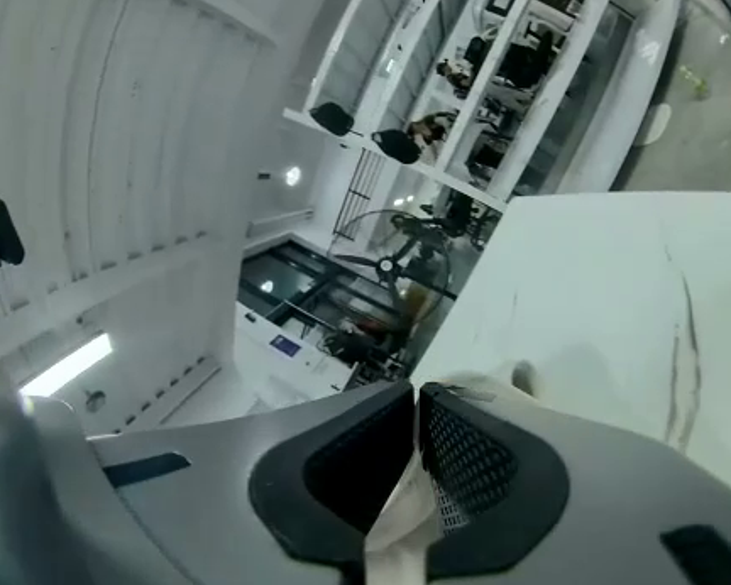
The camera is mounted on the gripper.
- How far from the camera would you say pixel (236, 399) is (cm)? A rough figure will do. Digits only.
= 314
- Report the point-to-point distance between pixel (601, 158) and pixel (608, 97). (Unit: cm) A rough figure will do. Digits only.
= 61
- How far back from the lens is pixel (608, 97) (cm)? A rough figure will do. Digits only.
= 92
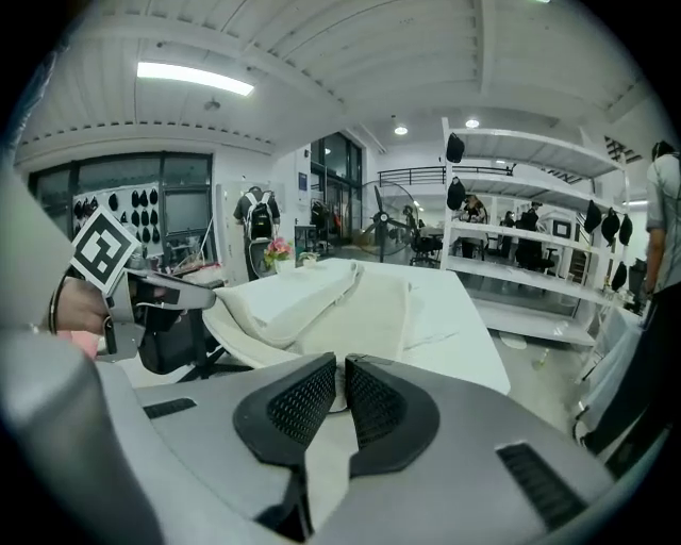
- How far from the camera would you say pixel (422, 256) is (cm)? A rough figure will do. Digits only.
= 298
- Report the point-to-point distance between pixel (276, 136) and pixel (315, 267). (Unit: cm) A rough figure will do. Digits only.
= 339
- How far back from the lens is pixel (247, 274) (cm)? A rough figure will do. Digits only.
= 255
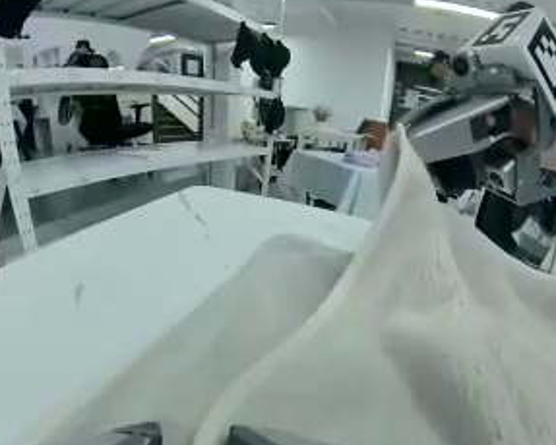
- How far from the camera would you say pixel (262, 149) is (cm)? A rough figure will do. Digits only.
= 228
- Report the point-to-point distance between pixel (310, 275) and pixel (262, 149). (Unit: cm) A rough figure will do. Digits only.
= 212
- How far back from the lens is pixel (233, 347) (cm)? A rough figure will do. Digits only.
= 16
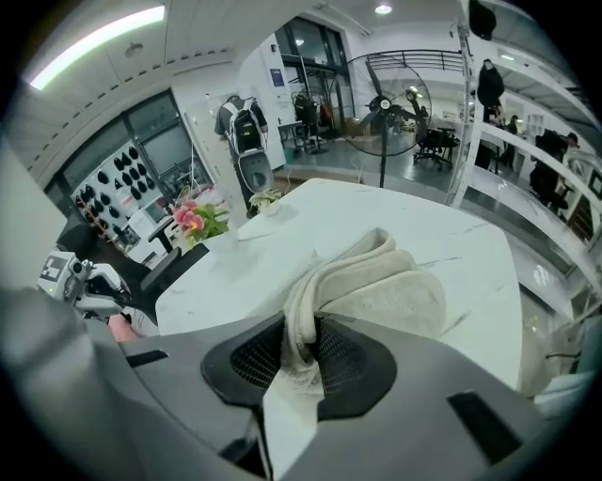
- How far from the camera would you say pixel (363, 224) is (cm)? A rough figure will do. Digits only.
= 32
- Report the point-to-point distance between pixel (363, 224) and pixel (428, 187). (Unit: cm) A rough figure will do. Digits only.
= 161
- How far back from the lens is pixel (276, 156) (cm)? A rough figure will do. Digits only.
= 250
